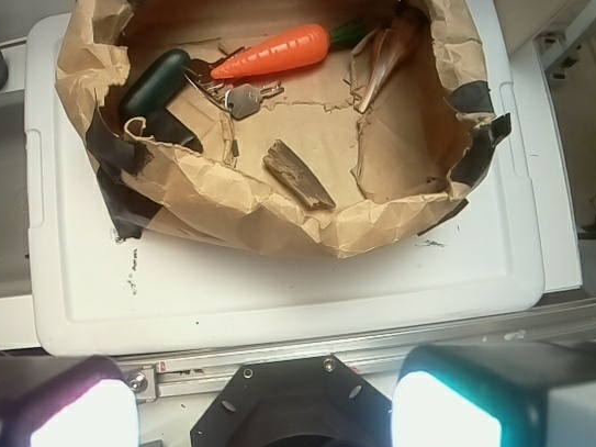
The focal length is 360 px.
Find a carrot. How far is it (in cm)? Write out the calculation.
Position in the image: (304, 45)
Endpoints: (214, 68), (330, 39)
Span in the image = √((330 - 214)² + (68 - 39)²) = 120 px
Physical span ≈ 9.3 cm
Depth = focal length · physical span / span in the image = 360 · 9.3 / 120 = 27.9 cm
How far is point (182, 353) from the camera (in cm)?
28.7
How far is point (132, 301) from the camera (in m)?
0.288
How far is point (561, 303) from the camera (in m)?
0.282
